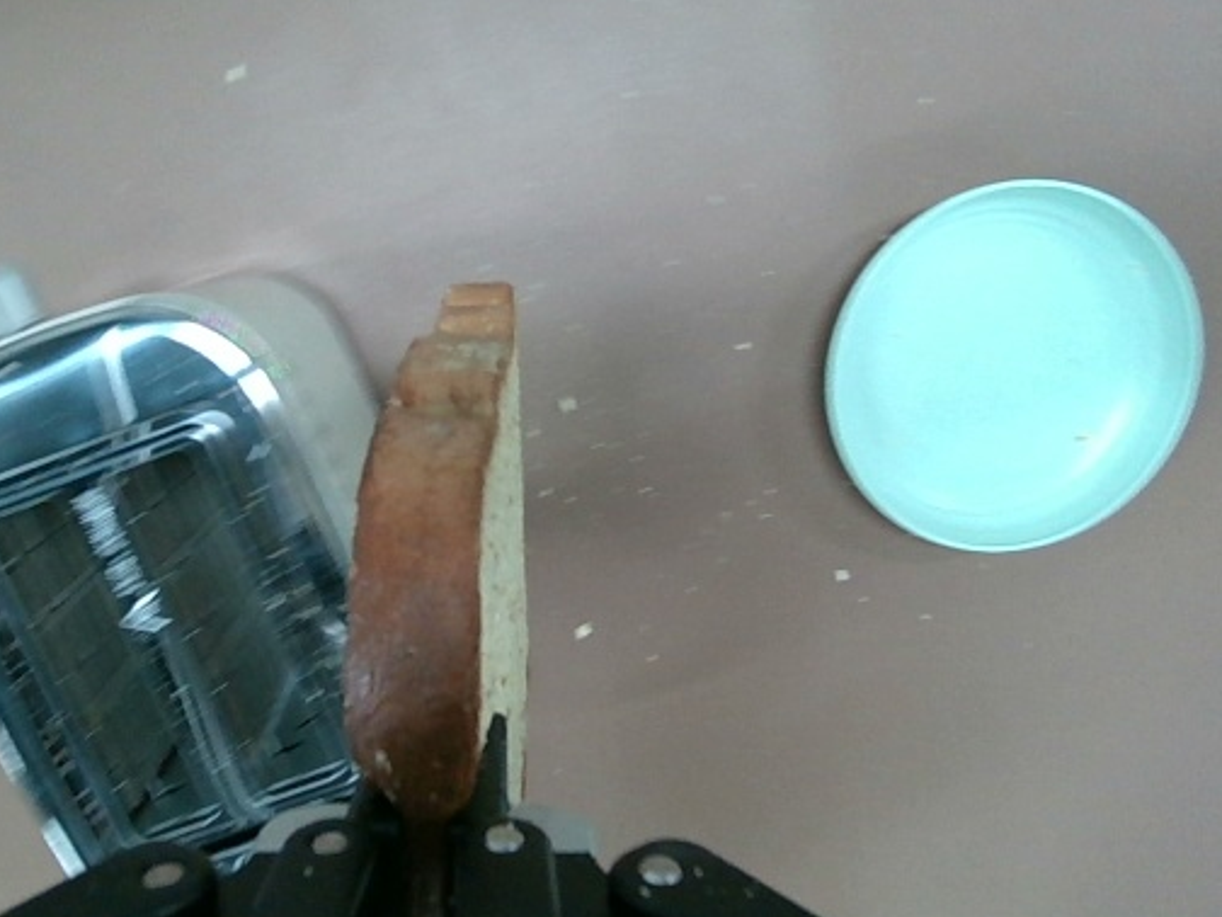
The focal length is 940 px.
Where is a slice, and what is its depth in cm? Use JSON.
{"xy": [437, 588], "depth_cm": 12.7}
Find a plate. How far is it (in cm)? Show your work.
Pixel: (1014, 365)
Opposite edges: (876, 502), (1153, 226)
Apparent span = √((1153 - 876)² + (502 - 226)²) = 391 px
Real span ≈ 19.8 cm
Depth = focal length × real span / apparent span = 940 × 19.8 / 391 = 47.6 cm
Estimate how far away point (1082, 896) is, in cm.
57.9
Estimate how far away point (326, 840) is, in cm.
11.7
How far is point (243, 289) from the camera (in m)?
0.409
